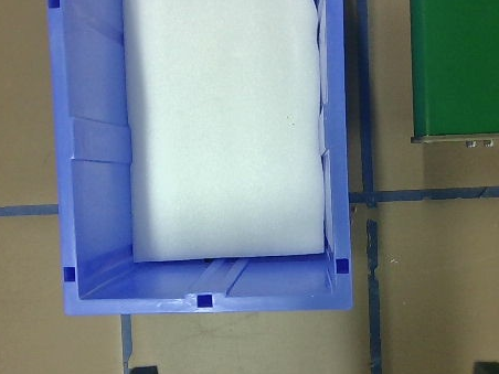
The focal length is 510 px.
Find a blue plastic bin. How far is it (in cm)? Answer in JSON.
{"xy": [104, 282], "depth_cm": 39.5}
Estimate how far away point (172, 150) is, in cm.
45.6
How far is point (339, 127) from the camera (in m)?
0.339
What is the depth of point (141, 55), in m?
0.455
